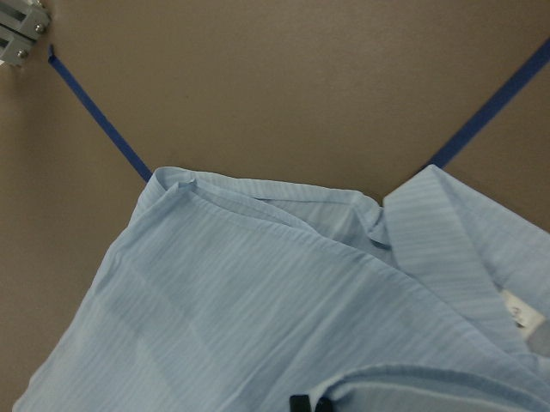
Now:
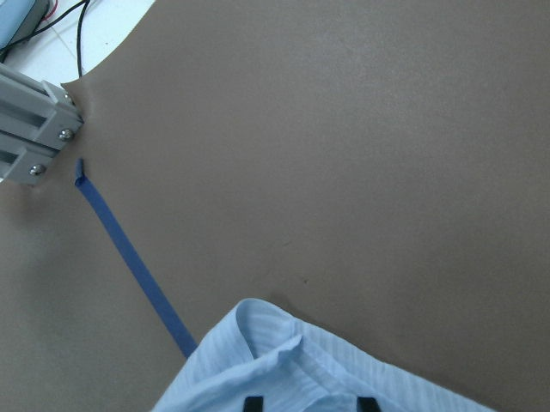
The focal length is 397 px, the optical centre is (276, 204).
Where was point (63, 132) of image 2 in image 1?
[37, 26]
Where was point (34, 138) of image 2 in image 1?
[18, 29]
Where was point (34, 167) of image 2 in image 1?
[20, 52]
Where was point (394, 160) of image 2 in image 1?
[231, 21]
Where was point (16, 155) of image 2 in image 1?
[7, 41]
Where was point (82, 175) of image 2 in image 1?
[52, 55]
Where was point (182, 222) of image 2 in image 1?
[117, 76]
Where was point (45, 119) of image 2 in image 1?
[24, 16]
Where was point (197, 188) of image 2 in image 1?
[125, 53]
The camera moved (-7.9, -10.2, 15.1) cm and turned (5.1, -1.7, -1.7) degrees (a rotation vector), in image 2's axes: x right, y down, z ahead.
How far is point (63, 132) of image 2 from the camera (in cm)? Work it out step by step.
Same point in image 1: (37, 26)
Lens distortion: small
Corrected for the turn = (37, 26) rotated by (-5.1, 1.7, 1.7) degrees = (65, 63)
Disparity in y = 63 - 132 = -69 px
Pixels from centre = 63 - 204 = -141 px
Depth = (focal length * move down - pixels from centre * move ahead) / disparity = (397 * (-10.2) - (-141) * 15.1) / (-69) = (-4049.4 - (-2129.1)) / (-69) = -1920.3 / (-69) = 27.8 cm
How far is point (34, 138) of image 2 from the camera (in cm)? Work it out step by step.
Same point in image 1: (18, 29)
Lens distortion: small
Corrected for the turn = (18, 29) rotated by (-5.1, 1.7, 1.7) degrees = (47, 65)
Disparity in y = 65 - 138 = -73 px
Pixels from centre = 65 - 204 = -139 px
Depth = (focal length * move down - pixels from centre * move ahead) / disparity = (397 * (-10.2) - (-139) * 15.1) / (-73) = (-4049.4 - (-2098.9)) / (-73) = -1950.5 / (-73) = 26.7 cm
